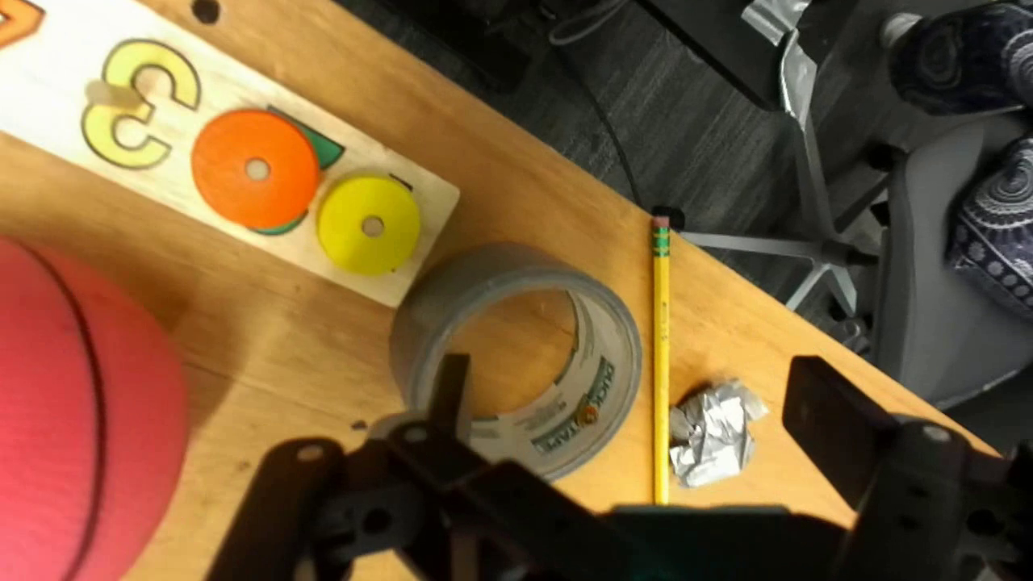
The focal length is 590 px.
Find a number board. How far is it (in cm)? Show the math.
Location: (156, 114)
Opposite edges: (178, 210), (244, 66)
Apparent span = sqrt((244 - 178)^2 + (210 - 66)^2) = 158 px
Physical span: about 5.2 cm
Depth = focal length * physical span / apparent span = 590 * 5.2 / 158 = 19.4 cm
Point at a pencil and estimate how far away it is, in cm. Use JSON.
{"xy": [662, 223], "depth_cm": 27.0}
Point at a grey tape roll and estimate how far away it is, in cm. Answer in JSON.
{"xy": [550, 434], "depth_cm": 25.1}
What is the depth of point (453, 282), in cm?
21.9
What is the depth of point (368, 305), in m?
0.240
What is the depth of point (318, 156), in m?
0.207
